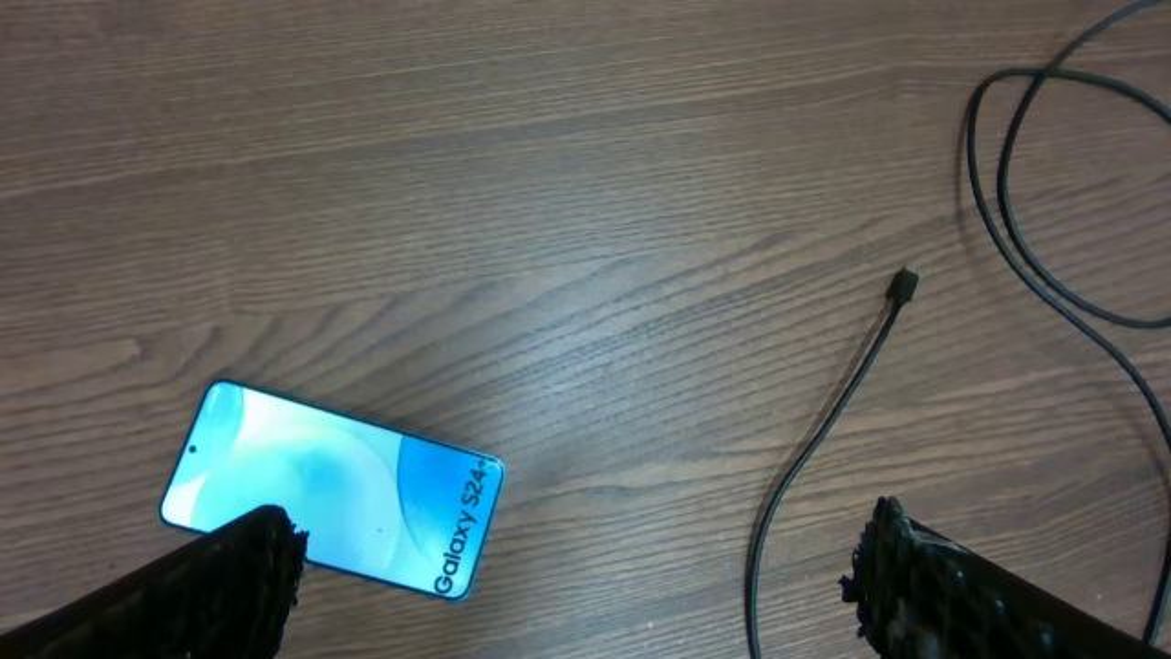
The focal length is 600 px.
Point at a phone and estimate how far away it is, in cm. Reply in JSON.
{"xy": [388, 493], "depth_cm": 30.5}
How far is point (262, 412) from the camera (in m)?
0.30
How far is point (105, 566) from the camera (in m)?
0.29
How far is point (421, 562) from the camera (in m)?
0.30
